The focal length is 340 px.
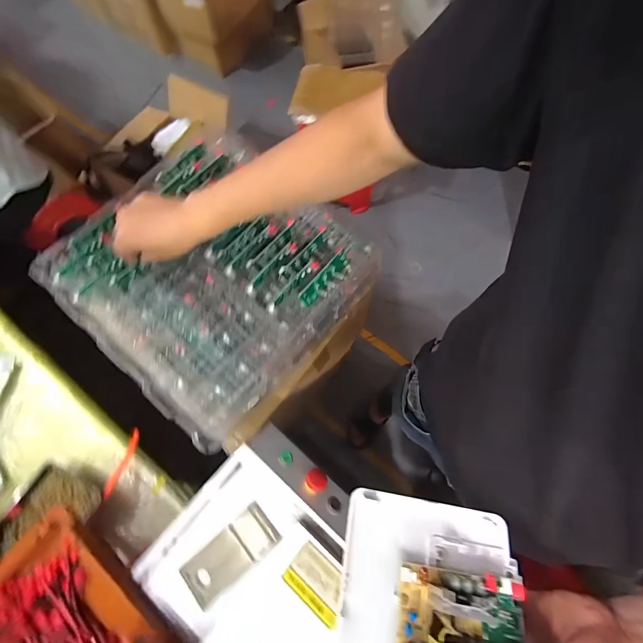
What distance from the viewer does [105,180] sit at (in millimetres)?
1320

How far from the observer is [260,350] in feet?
1.642

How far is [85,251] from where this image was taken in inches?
20.42

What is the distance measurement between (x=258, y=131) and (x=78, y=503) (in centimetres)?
172.5

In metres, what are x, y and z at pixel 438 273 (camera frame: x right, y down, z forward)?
(0.517, -0.213, 1.508)

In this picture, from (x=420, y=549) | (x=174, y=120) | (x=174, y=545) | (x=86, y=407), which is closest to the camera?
(x=420, y=549)

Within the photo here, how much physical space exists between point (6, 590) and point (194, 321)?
14.84 inches

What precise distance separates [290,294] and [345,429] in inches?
35.98

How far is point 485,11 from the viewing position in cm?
20.4

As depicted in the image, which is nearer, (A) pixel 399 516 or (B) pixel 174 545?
(A) pixel 399 516

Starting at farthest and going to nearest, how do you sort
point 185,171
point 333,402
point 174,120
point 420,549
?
point 174,120, point 333,402, point 185,171, point 420,549

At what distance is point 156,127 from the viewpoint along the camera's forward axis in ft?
4.791

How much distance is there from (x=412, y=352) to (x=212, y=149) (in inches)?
50.21

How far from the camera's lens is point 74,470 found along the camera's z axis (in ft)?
1.886

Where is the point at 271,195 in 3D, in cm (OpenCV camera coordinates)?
(-6.0, -15.1, 40.6)

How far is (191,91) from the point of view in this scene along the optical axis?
1521mm

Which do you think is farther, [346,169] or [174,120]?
[174,120]

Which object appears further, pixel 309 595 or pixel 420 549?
pixel 309 595

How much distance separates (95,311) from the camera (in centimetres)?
49.9

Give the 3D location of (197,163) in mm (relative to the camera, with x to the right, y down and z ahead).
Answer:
(-208, -265, 571)

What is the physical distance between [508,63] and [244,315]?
0.417 metres

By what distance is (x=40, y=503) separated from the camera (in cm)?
53.5

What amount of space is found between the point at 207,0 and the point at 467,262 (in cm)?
168.6
